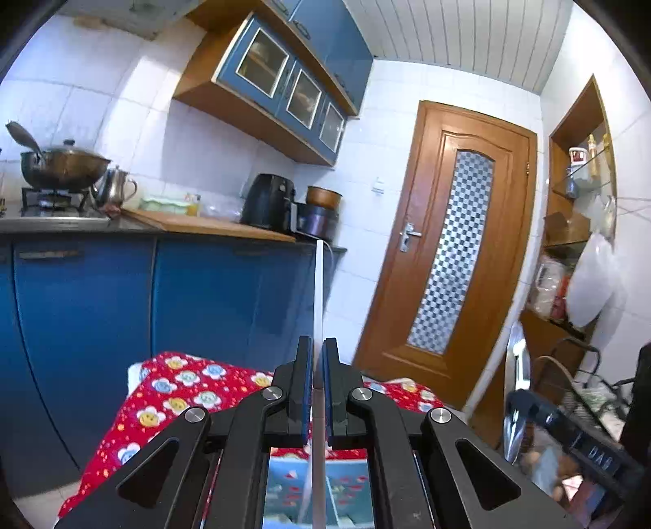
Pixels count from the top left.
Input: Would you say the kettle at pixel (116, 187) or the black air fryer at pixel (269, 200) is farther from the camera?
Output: black air fryer
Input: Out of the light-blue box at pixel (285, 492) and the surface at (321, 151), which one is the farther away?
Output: surface at (321, 151)
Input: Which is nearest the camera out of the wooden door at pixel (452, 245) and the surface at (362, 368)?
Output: wooden door at pixel (452, 245)
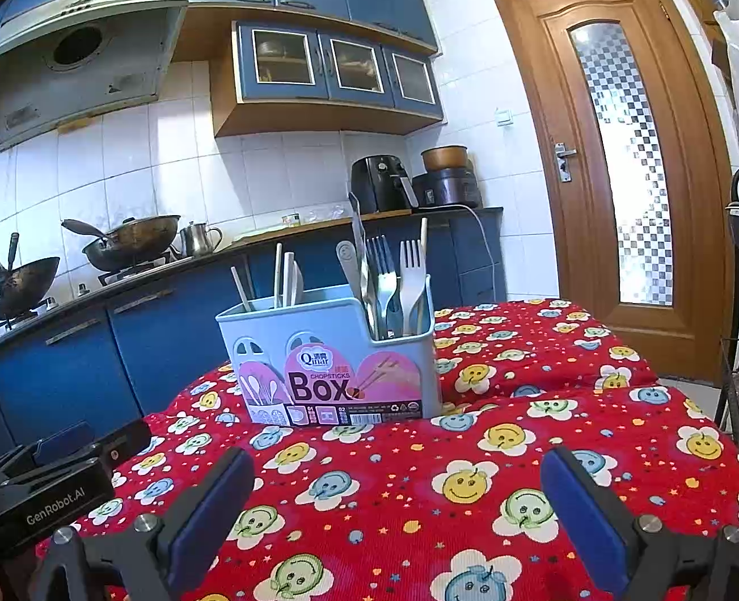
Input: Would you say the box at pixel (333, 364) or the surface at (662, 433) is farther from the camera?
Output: box at pixel (333, 364)
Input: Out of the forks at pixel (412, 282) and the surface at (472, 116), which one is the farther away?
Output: surface at (472, 116)
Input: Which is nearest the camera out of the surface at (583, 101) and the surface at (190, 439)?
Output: surface at (190, 439)
